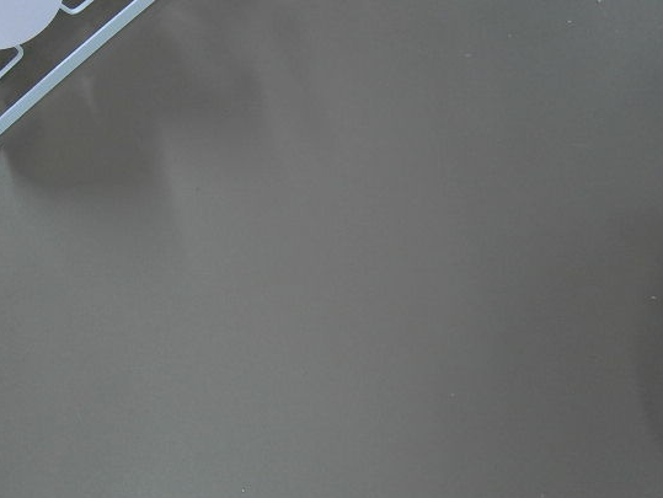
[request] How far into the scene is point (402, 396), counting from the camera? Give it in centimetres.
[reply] 39.4 cm.
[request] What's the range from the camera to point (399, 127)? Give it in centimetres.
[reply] 40.4 cm.
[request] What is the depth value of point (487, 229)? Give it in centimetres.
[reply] 39.7 cm.
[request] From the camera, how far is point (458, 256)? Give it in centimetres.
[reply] 39.7 cm.
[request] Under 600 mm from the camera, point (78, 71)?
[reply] Yes.
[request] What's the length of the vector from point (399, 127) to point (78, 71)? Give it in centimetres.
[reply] 23.5 cm.
